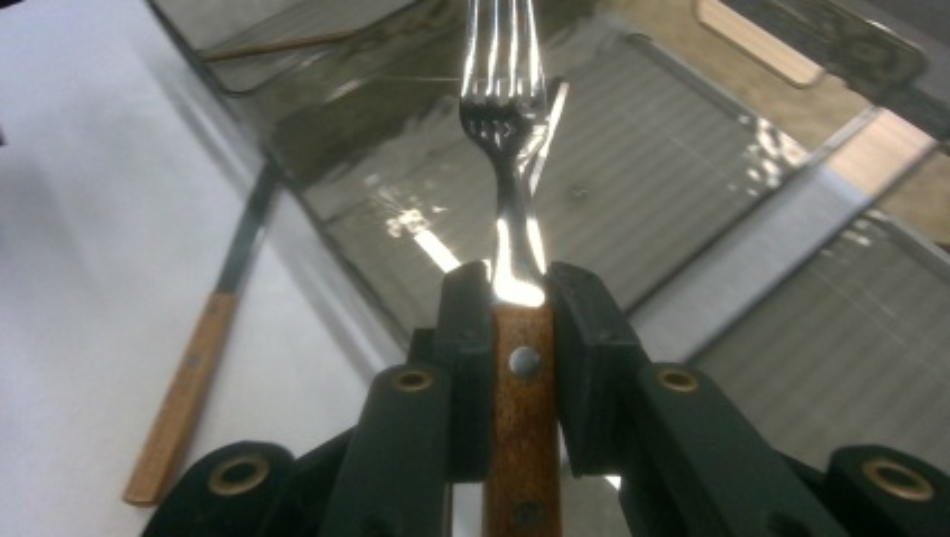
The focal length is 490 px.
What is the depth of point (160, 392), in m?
0.232
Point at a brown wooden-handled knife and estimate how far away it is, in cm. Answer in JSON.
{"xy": [155, 470], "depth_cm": 20.6}
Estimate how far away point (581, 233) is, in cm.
26.5
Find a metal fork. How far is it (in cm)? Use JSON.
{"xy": [503, 99], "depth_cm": 10.8}
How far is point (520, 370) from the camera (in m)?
0.083
